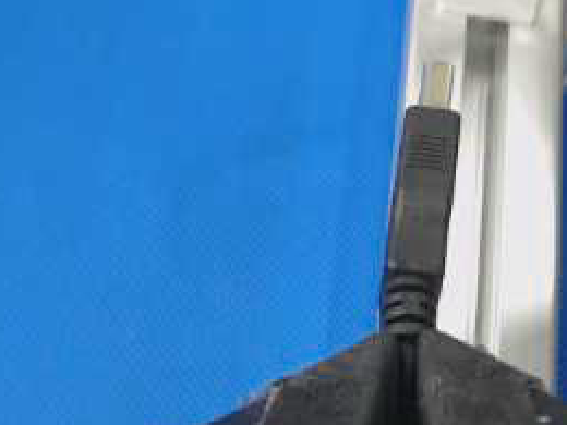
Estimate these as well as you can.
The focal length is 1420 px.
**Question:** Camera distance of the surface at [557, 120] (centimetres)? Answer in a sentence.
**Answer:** The camera sees the surface at [557, 120] at a depth of 25.5 centimetres.

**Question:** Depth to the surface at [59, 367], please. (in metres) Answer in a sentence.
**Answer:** In camera coordinates, the surface at [59, 367] has a depth of 0.259 metres.

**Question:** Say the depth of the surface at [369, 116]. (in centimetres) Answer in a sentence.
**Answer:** The estimated depth of the surface at [369, 116] from the camera is 29.1 centimetres.

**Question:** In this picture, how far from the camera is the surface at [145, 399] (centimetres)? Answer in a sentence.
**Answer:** The surface at [145, 399] is at a depth of 25.5 centimetres.

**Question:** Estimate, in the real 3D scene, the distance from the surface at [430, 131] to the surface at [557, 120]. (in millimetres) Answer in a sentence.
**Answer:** Between the surface at [430, 131] and the surface at [557, 120], the distance is 91 millimetres.

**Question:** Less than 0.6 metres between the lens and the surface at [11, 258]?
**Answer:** yep

